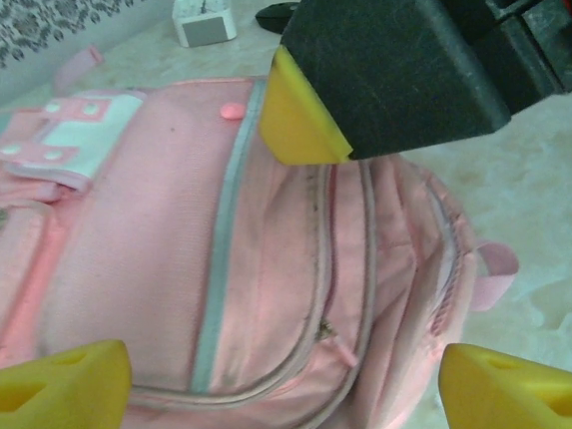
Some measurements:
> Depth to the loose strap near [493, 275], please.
28.9 cm
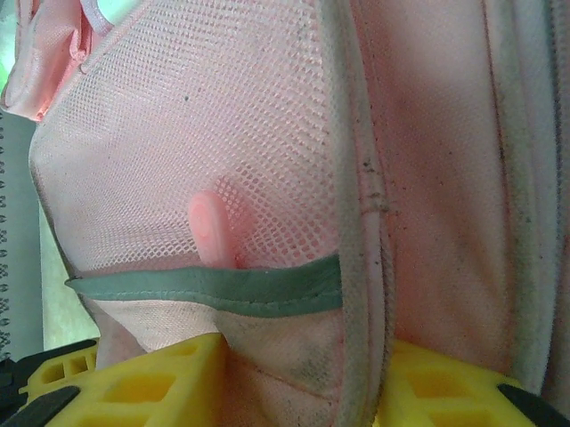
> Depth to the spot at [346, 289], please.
6.3 cm
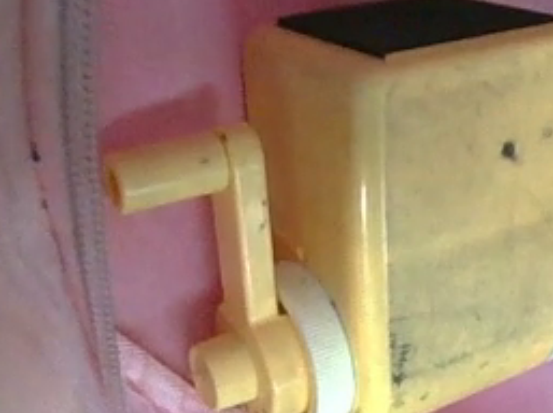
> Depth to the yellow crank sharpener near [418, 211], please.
15.2 cm
